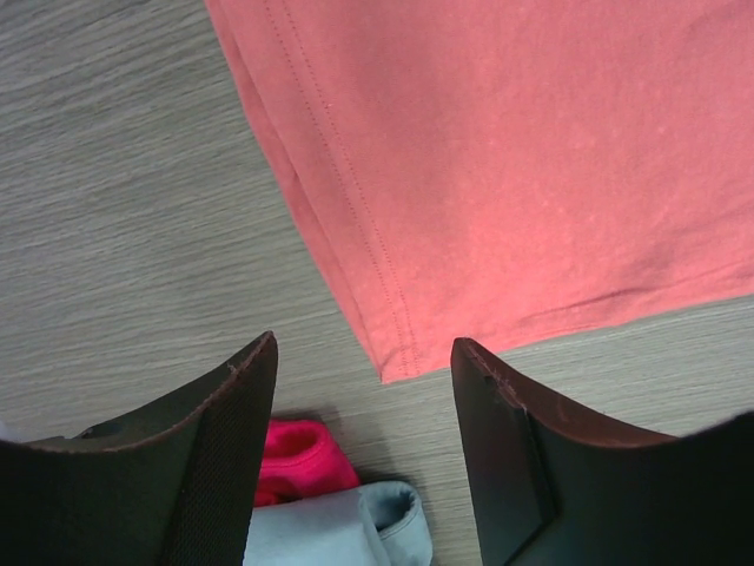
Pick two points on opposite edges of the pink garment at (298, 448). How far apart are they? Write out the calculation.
True size ~ 4.3 cm
Edge pixels: (293, 420), (308, 496)
Apparent size = sqrt((308 - 293)**2 + (496 - 420)**2) = 77 px
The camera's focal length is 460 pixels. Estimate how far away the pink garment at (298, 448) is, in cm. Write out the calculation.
Distance from the camera = focal length * true size / apparent size = 460 * 4.3 / 77 = 25.7 cm
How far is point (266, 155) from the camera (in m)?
0.19
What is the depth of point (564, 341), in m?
0.22
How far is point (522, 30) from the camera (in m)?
0.16
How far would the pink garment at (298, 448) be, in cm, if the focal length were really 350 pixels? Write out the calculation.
Distance from the camera = focal length * true size / apparent size = 350 * 4.3 / 77 = 19.5 cm
